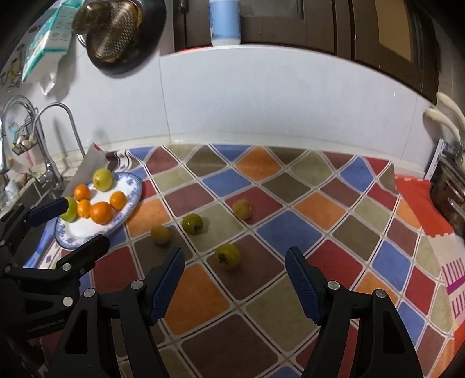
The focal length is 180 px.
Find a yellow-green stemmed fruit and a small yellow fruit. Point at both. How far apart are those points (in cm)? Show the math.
Yellow-green stemmed fruit: pixel (192, 223), depth: about 22.1 cm
Small yellow fruit: pixel (159, 233), depth: about 21.2 cm
Offset in the image plane: about 4.5 cm
Depth offset = 22.1 - 21.2 = 0.9 cm
Distance = sqrt(offset in the image plane^2 + depth offset^2) = sqrt(4.5^2 + 0.9^2) = 4.6 cm
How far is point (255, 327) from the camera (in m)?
0.14
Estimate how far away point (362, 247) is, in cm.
20.0
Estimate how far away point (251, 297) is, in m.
0.17
